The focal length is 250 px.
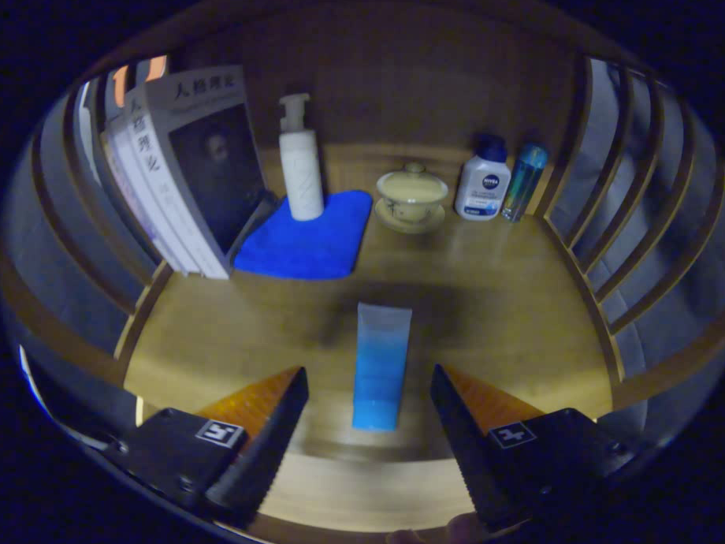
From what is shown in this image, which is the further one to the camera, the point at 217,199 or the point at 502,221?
the point at 502,221

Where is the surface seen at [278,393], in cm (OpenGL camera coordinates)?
(-4.4, -7.1, -11.0)

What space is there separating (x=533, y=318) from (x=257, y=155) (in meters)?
0.389

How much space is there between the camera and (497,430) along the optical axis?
6.4cm

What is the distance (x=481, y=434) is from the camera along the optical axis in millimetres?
69

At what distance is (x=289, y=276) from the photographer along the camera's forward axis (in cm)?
24.6

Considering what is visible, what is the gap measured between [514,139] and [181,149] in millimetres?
359

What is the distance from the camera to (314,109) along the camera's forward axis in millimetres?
229

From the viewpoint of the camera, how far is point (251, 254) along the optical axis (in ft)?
0.820

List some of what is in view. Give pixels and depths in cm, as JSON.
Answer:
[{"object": "blue cap", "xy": [492, 147], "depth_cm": 22.1}, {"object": "blue cloth", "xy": [310, 236], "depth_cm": 26.3}, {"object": "white pump bottle", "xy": [300, 161], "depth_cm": 24.9}, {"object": "slim teal bottle", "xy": [523, 182], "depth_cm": 26.1}, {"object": "wooden countertop", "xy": [495, 314], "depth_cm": 20.5}, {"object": "saucer", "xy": [387, 217], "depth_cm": 28.2}]

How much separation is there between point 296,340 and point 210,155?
0.221 meters

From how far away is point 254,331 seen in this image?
20.5 cm

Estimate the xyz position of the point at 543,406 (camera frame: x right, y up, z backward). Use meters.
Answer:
(0.145, -0.127, -0.136)

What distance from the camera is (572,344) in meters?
0.169

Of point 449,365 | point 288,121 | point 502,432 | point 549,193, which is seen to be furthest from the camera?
point 549,193

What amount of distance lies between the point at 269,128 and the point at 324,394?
328 mm

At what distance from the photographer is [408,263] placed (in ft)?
0.839

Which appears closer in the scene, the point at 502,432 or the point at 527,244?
the point at 502,432
